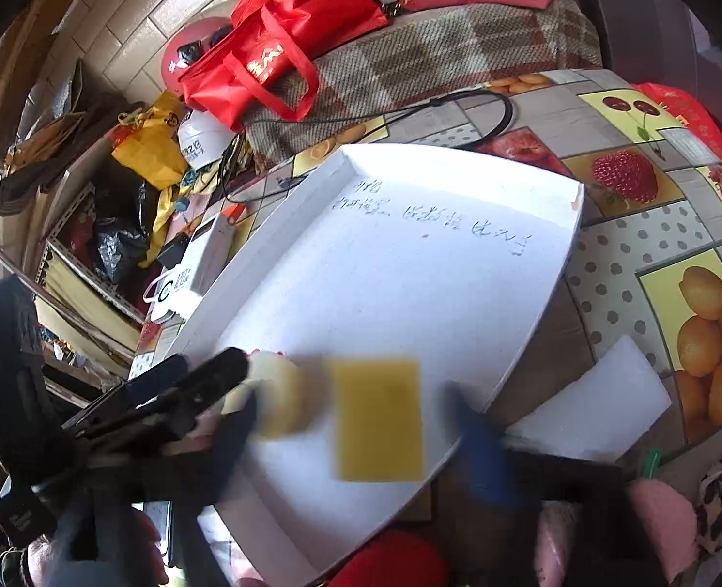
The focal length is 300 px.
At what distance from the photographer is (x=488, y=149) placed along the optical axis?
26.1 centimetres

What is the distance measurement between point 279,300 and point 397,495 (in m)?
0.194

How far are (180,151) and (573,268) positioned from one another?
88.8 centimetres

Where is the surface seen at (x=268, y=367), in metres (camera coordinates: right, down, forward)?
(-0.064, 0.052, 0.198)

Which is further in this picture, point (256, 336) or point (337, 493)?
point (256, 336)

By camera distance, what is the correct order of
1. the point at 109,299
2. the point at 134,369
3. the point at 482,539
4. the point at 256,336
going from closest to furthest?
1. the point at 482,539
2. the point at 256,336
3. the point at 134,369
4. the point at 109,299

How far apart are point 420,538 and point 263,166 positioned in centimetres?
67.0

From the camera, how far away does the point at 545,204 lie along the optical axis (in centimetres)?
17.2

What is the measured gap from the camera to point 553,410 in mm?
114

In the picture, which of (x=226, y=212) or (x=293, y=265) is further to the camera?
(x=226, y=212)

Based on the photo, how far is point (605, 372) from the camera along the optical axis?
0.109 meters

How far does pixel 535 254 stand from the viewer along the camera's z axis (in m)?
0.176

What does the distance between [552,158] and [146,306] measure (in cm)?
122.2

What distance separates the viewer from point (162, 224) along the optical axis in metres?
0.747

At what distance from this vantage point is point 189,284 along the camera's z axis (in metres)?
0.315

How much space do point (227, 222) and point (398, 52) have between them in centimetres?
40.5

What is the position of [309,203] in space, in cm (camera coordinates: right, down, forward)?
(-5.4, -9.5, 30.3)

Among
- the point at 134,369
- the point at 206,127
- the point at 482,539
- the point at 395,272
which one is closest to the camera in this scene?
the point at 482,539

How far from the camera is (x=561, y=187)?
152 mm

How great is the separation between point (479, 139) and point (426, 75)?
26.2 cm

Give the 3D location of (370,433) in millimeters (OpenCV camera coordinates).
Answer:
(6, 84, 166)

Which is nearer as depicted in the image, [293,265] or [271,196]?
[293,265]

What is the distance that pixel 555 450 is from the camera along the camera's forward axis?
10.5cm
